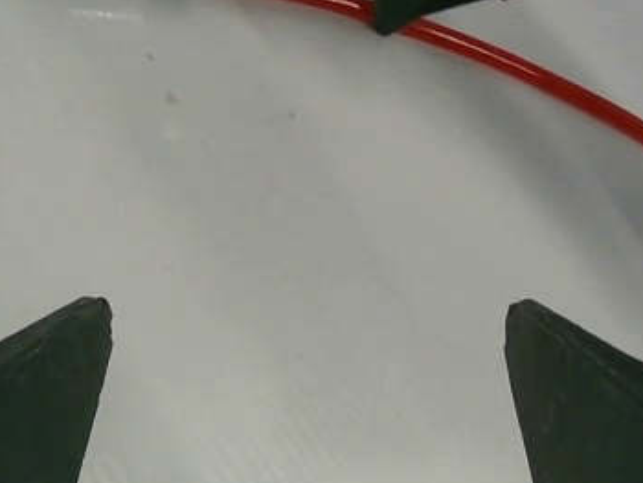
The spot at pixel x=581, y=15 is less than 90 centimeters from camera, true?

Yes

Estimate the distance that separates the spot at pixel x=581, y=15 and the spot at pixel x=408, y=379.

~33.4 centimeters

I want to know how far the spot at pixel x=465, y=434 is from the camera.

Roughly 32.5 centimeters.

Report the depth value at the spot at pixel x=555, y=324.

Close to 12.5 centimeters.

